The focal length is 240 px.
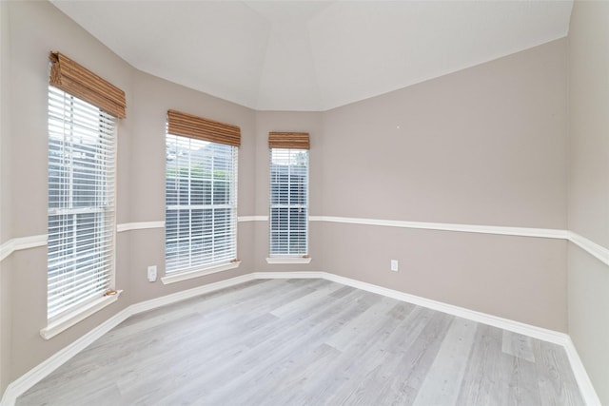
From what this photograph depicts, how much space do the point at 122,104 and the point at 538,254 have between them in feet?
12.4

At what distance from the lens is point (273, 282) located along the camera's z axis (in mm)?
3219

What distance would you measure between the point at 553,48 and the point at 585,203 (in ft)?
4.39

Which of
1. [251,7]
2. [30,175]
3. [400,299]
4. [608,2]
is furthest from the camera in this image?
[400,299]

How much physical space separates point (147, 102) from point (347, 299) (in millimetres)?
2968

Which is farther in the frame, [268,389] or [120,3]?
[120,3]

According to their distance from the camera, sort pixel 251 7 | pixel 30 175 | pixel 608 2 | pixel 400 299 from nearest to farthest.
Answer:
pixel 608 2, pixel 30 175, pixel 251 7, pixel 400 299

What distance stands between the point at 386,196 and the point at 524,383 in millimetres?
1871

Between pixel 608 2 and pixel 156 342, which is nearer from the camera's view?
pixel 608 2

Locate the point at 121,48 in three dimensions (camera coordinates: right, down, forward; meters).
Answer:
(-1.61, -1.35, 2.11)

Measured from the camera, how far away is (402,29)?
2279 mm

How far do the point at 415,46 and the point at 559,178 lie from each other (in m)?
1.70

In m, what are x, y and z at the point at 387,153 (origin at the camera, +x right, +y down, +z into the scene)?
(0.99, -0.59, 2.86)

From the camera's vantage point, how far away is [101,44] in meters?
1.97

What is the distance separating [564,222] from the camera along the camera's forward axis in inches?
74.9

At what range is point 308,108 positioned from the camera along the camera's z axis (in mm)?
3389

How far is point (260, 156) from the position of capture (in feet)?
11.1

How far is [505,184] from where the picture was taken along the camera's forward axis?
213cm

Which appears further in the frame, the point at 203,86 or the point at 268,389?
the point at 203,86

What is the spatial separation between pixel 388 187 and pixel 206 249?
7.64 feet

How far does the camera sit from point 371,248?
301 cm

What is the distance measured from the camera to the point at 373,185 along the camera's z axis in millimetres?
2982

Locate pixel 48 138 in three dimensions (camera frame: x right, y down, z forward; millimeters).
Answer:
(-1681, -424, 1575)
